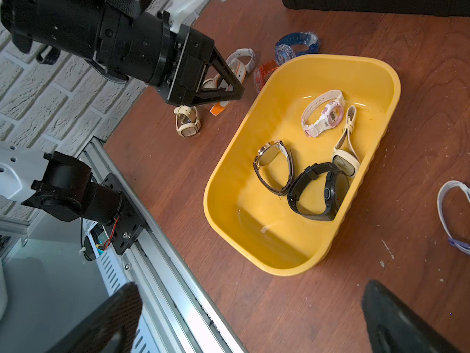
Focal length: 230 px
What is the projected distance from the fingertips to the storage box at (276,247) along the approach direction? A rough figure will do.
14 cm

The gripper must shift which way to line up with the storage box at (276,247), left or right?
Right

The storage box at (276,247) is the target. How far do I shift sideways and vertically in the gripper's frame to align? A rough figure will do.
3 cm right and 12 cm down

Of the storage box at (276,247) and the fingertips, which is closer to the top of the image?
The storage box at (276,247)

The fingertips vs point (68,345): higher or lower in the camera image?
Higher

